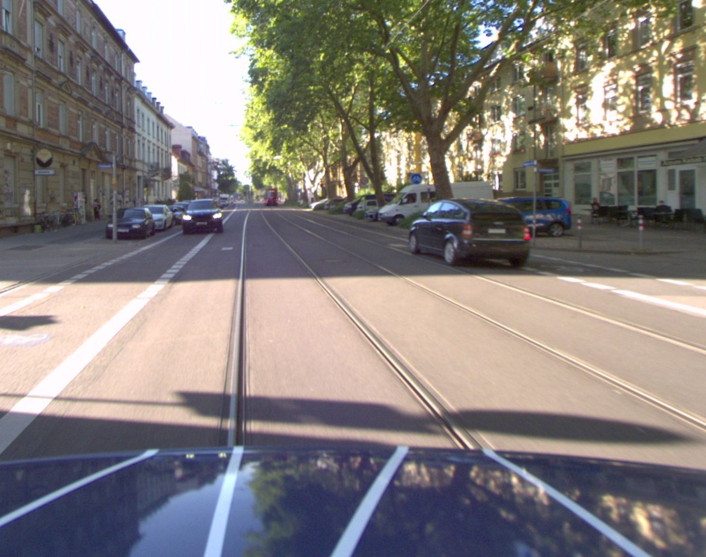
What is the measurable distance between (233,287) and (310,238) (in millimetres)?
10808

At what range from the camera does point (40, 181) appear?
22237mm

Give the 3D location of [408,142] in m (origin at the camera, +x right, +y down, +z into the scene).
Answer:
(6.34, -17.28, 63.28)

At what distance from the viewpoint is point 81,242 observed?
17.9m

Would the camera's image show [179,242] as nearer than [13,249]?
No

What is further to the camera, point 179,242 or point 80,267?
point 179,242

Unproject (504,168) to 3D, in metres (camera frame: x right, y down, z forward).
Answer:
(11.81, -9.29, 43.44)

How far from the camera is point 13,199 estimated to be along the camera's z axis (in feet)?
62.9

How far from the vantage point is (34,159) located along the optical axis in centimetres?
2054

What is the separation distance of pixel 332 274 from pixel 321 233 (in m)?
11.8

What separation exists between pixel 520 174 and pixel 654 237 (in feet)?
70.5

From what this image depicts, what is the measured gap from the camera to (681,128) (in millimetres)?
27415

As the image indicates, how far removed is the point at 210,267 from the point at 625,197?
27.3 metres

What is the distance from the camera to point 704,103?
26118mm

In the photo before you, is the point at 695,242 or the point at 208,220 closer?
the point at 695,242

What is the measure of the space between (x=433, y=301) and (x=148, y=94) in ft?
168

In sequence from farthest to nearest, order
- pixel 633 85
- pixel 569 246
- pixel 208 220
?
1. pixel 633 85
2. pixel 208 220
3. pixel 569 246

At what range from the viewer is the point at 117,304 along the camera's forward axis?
7.47 metres

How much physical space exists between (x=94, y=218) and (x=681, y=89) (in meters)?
34.0

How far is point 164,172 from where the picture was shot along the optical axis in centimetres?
5893

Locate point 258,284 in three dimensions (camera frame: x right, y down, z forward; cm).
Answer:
(-191, 12, 937)

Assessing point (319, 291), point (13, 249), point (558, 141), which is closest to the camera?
point (319, 291)

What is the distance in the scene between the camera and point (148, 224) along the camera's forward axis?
20.1 m
